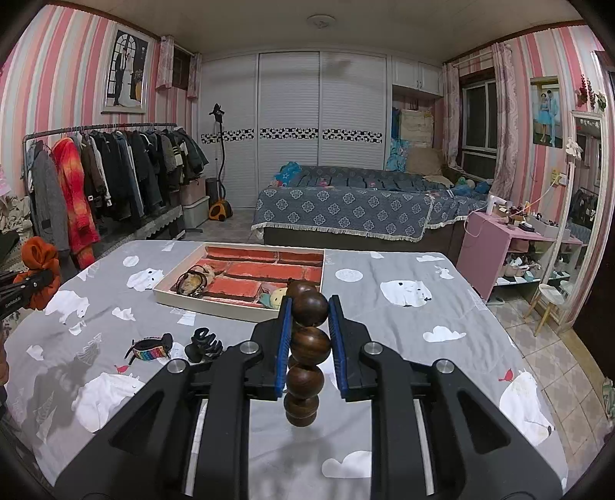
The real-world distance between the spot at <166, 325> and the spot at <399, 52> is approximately 4.150m.
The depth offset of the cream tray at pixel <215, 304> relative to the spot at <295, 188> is -1.260m.
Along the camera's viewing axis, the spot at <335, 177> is 3.104m out.
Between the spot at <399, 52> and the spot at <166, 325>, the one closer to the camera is the spot at <166, 325>.
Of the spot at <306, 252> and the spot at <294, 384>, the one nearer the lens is the spot at <294, 384>.
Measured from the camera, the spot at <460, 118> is 2.541m away.
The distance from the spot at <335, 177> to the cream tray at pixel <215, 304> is 2.954m.
